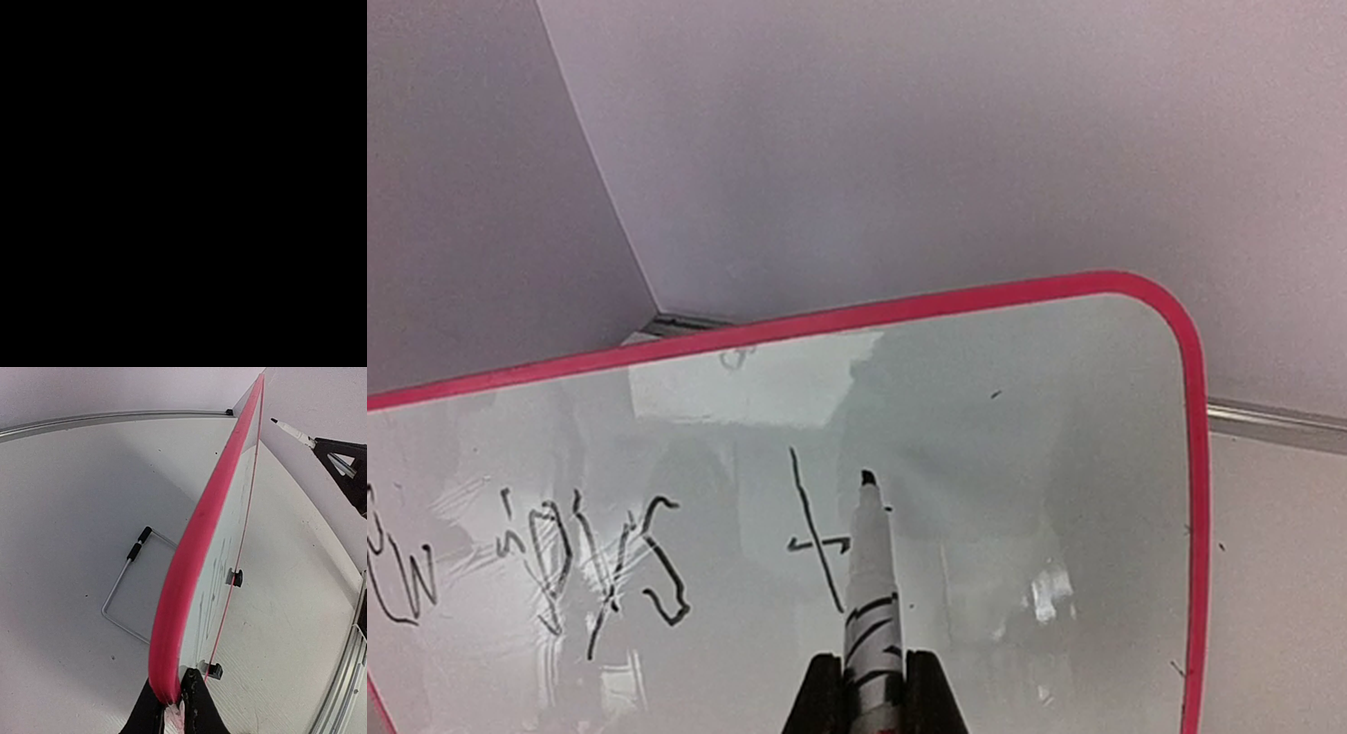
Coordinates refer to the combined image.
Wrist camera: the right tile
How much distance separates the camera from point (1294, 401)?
Its depth is about 423 mm.
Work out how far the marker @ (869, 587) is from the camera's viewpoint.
108 mm.
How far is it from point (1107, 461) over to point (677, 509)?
It's about 122 mm.
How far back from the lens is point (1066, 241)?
447 mm.
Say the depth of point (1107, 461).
155 mm from the camera.
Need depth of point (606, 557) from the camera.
Its depth is about 180 mm.
